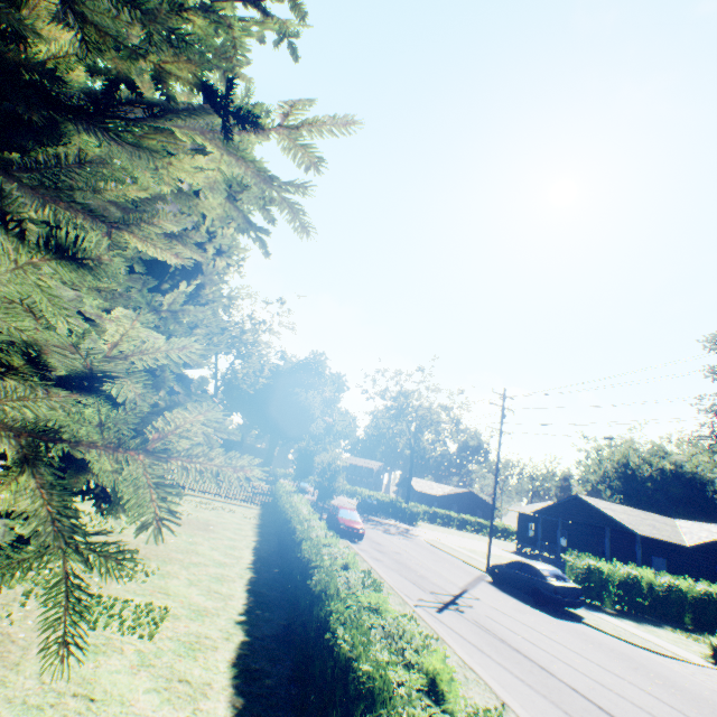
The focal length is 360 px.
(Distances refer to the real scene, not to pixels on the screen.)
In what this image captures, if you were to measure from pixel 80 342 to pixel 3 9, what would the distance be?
205cm

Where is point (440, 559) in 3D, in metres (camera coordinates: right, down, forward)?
(5.32, 13.00, 23.17)

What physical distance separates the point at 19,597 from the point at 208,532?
9.21 meters

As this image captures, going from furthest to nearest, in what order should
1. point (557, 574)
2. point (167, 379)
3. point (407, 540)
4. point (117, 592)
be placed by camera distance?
point (407, 540)
point (557, 574)
point (117, 592)
point (167, 379)

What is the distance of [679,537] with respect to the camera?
27.6 m

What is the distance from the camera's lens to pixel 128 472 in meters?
2.38

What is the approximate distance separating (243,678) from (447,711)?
14.0ft

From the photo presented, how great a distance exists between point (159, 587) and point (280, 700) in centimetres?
478

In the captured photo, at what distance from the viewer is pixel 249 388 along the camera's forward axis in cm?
6191

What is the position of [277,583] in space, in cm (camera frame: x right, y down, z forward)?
(-252, 698, 1113)

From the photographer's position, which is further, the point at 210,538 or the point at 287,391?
the point at 287,391

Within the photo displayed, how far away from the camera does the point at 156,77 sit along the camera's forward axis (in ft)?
8.57

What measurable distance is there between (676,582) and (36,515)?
30762mm

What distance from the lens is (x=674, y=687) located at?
1027 centimetres

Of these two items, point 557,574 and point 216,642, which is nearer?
point 216,642

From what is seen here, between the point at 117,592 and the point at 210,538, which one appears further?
the point at 210,538

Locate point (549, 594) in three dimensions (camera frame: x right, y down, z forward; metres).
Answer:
(8.70, 10.74, 16.33)

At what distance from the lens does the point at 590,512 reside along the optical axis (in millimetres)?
30141

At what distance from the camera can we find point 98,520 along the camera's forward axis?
43.6ft

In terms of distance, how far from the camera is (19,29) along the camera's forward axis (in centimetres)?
223

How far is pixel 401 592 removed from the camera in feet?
44.3

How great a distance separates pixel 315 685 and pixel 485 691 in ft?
13.2

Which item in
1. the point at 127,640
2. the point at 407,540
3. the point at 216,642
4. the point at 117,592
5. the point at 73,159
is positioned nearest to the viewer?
the point at 73,159
